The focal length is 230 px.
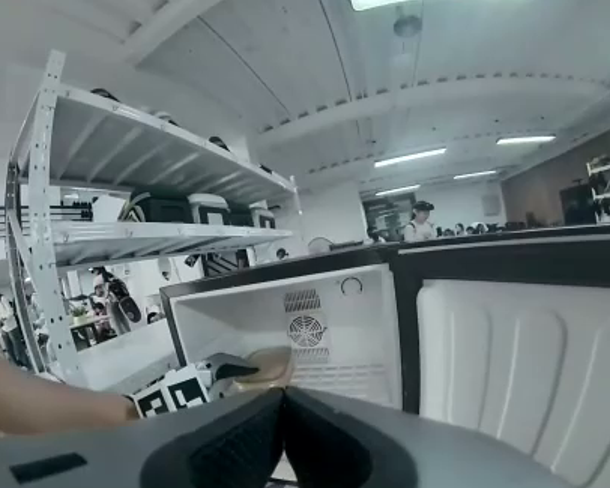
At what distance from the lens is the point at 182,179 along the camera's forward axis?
51.24 inches

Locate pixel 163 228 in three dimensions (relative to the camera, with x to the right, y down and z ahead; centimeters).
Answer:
(-46.8, -6.2, 67.7)

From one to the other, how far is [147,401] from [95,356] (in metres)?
0.751

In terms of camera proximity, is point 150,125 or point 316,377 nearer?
point 316,377

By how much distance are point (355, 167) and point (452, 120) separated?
1.913 metres

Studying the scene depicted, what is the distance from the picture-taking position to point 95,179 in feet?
2.952

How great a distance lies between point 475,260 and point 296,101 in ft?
9.031

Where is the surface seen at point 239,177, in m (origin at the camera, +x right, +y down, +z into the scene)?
(-0.439, -0.460, 1.512)

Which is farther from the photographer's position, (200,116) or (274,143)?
(274,143)

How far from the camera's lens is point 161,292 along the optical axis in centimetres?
37.2

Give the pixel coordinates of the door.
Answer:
(541,386)

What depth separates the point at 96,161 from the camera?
2.547 ft

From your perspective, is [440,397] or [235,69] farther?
[235,69]

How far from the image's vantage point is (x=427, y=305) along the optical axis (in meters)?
0.202

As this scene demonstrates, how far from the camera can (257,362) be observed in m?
0.465

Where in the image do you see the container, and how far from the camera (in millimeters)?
(268, 367), 436 millimeters

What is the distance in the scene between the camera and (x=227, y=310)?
0.515 metres

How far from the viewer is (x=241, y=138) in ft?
7.956
